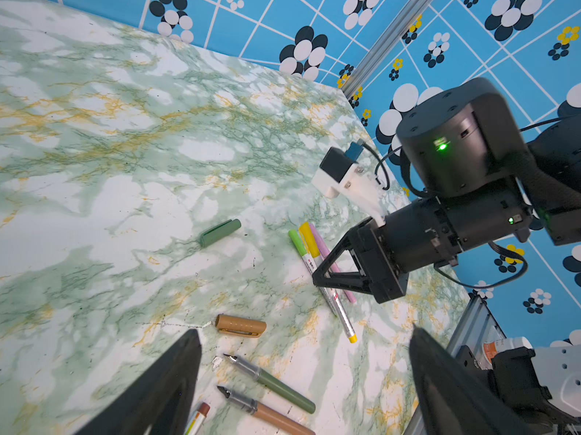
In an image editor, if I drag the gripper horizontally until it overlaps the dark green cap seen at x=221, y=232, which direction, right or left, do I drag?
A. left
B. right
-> A
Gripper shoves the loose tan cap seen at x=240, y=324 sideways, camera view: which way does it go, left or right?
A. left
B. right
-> A
